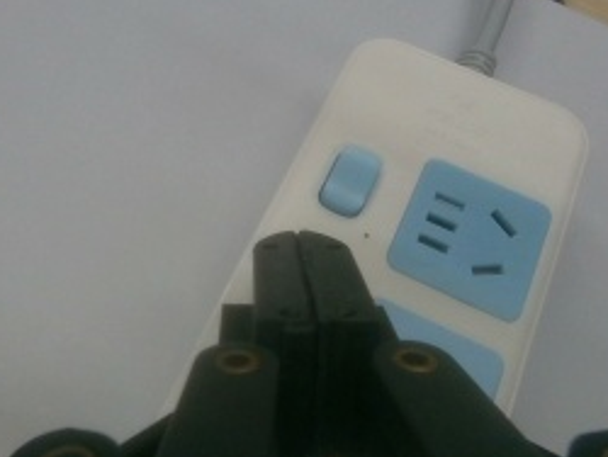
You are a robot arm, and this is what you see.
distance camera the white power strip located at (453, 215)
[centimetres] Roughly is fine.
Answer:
14 centimetres, roughly.
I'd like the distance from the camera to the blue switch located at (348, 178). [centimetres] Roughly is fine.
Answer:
It's about 14 centimetres away.
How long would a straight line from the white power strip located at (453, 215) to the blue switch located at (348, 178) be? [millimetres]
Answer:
Looks like 29 millimetres.
